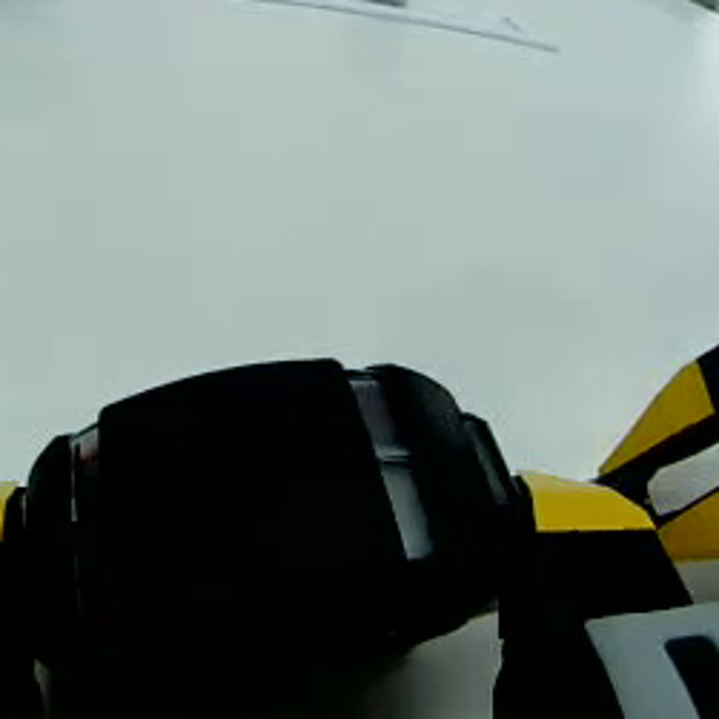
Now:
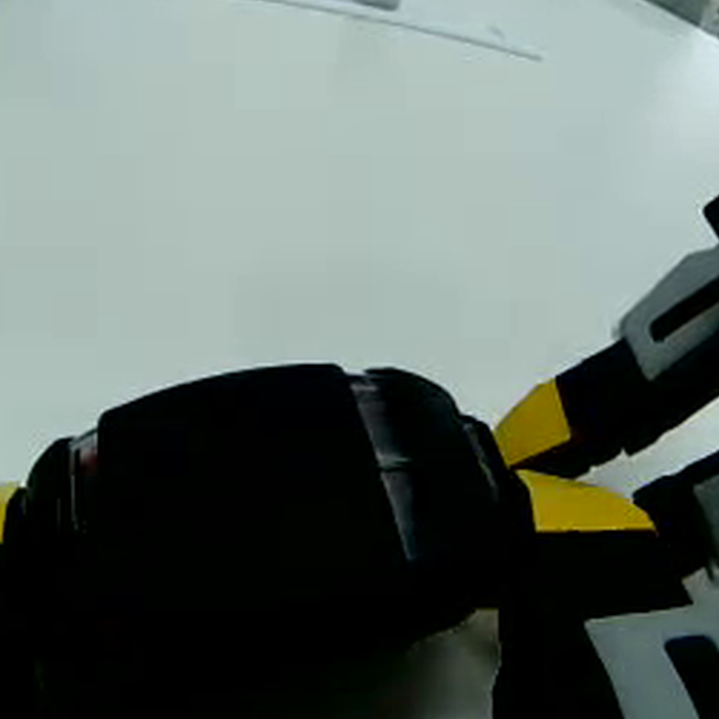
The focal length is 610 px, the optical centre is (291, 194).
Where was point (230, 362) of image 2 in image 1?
[232, 358]
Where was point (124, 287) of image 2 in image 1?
[134, 294]
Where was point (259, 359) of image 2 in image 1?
[272, 363]
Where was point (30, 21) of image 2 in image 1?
[38, 33]
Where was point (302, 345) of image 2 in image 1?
[316, 347]
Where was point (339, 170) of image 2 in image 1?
[353, 169]
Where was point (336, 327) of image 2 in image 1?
[355, 323]
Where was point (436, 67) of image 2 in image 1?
[451, 61]
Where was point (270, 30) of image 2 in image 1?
[281, 31]
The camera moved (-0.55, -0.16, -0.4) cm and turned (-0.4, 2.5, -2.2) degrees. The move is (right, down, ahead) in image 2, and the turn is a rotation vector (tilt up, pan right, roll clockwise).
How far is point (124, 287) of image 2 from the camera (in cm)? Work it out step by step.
Same point in image 1: (134, 294)
Lens distortion: small
With the camera's turn undone = (134, 294) rotated by (0.4, -2.5, 2.2) degrees = (102, 284)
Shift in x = 102 − 124 = -22 px
Pixels from centre = 102 − 291 = -189 px
Depth = (focal length × move right − pixels from centre × move ahead) / shift = (610 × (-0.55) − (-189) × (-0.4)) / (-22) = (-335.5 − 75.6) / (-22) = -411.1 / (-22) = 18.7 cm
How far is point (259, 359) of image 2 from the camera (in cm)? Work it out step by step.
Same point in image 1: (272, 363)
Lens distortion: small
With the camera's turn undone = (272, 363) rotated by (0.4, -2.5, 2.2) degrees = (239, 357)
Shift in x = 239 − 259 = -20 px
Pixels from centre = 239 − 291 = -52 px
Depth = (focal length × move right − pixels from centre × move ahead) / shift = (610 × (-0.55) − (-52) × (-0.4)) / (-20) = (-335.5 − 20.8) / (-20) = -356.3 / (-20) = 17.8 cm
